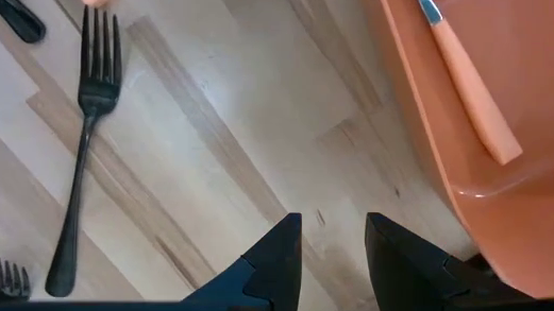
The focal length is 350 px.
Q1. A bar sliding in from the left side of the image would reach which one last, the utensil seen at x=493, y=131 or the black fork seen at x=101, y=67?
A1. the utensil

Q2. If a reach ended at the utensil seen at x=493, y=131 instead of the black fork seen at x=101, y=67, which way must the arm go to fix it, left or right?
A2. left

